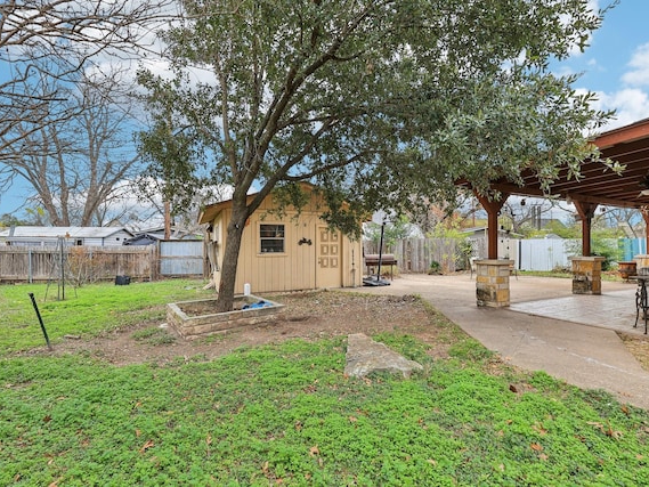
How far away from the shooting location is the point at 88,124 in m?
2.93

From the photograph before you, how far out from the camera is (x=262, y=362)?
3.69 metres

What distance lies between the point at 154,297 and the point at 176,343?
15.3ft

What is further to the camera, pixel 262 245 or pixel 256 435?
pixel 262 245

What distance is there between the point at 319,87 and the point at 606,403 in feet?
17.4

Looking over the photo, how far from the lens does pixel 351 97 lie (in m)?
5.17

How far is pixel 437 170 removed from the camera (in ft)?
15.5

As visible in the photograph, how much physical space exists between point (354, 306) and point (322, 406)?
14.9ft

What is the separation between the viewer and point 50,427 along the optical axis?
2.53 metres

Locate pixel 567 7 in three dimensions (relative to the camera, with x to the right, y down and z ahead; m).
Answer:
(2.77, -2.69, 3.90)

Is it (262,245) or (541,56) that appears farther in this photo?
(262,245)

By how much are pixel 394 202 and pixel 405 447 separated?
4853 mm

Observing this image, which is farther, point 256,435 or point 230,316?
point 230,316

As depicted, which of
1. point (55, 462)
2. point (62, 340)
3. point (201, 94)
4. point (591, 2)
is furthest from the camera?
point (201, 94)

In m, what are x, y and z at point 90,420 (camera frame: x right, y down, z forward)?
(-1.74, 1.31, 2.60)

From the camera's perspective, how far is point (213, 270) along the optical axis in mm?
10905

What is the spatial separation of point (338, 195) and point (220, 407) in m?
4.85

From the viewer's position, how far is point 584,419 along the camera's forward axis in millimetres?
2431

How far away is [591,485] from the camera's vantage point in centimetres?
180

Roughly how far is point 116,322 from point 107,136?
3.42 meters

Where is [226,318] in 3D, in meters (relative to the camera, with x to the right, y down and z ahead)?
(-1.51, 1.16, 5.36)

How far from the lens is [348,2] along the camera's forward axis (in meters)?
3.92

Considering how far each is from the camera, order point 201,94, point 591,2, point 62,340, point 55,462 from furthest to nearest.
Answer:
point 201,94, point 62,340, point 591,2, point 55,462
